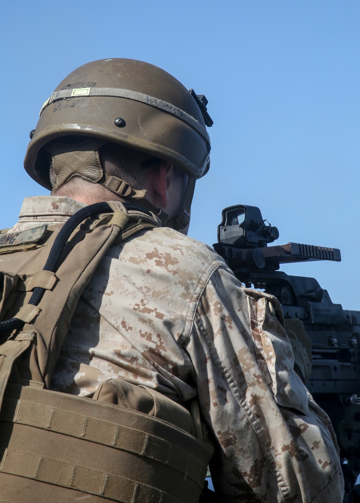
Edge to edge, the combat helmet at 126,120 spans 0.7 feet.
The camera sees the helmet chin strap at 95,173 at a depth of 4.1 feet.
